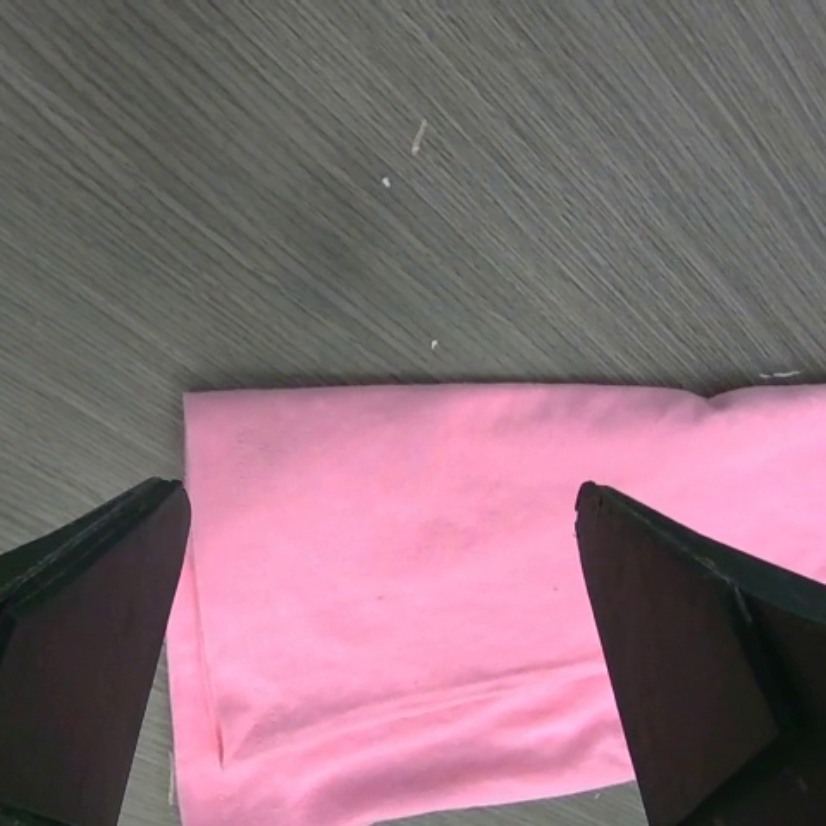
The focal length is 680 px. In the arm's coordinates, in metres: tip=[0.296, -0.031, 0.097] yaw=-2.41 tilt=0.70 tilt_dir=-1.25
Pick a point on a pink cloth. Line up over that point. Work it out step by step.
Pink cloth: pixel (384, 653)
Going straight down, the gripper lands at: (303, 414)
Offset right in the image ~ 0.029 m
Offset up in the image ~ -0.098 m
Image right, in the arm's axes = (cos(yaw), sin(yaw)) = (cos(-2.41), sin(-2.41)) = (-0.744, -0.668)
Image up, in the arm's axes = (-sin(yaw), cos(yaw)) = (0.668, -0.744)
Move = offset right * image right + offset up * image up = 0.029 * (-0.744, -0.668) + (-0.098) * (0.668, -0.744) = (-0.087, 0.054) m
New position = tip + move = (0.296, -0.031) + (-0.087, 0.054) = (0.209, 0.023) m
Distance to move = sqrt((-0.087)**2 + 0.054**2) = 0.102 m
Lined up before the move (within 0.02 m)? 0.102 >= 0.02, so no
